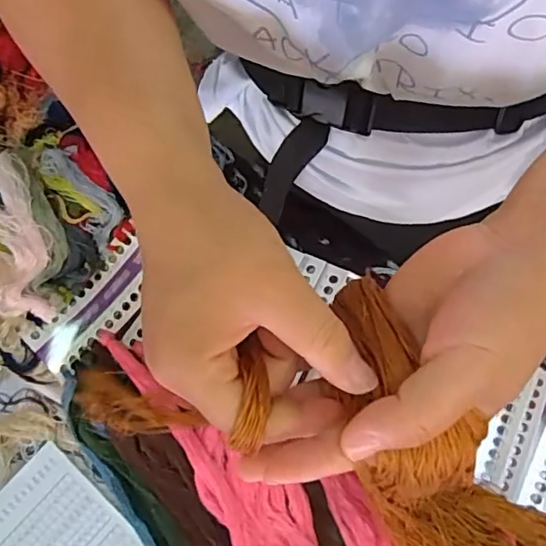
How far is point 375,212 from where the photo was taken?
399mm

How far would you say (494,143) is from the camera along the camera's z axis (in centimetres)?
34.5

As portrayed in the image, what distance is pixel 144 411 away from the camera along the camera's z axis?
57.8 centimetres

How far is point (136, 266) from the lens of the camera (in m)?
0.648

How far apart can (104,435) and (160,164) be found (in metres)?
0.465

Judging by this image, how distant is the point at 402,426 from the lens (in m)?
0.203

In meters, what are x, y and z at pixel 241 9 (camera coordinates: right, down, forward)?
(-0.015, -0.132, 0.267)

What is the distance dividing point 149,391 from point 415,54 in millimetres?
442

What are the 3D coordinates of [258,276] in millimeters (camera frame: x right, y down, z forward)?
(-5, 1, 217)

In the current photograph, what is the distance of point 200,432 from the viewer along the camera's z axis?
22.60 inches

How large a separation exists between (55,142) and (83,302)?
0.765ft

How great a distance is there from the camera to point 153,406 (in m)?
0.582

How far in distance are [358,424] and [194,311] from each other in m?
0.076

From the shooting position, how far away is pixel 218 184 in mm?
235

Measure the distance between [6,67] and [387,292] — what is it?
692 mm

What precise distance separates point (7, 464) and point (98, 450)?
120 mm

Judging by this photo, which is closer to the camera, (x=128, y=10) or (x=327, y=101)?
(x=128, y=10)

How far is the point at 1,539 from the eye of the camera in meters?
0.635

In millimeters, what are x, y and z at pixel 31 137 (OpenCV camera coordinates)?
(-319, -182, 731)
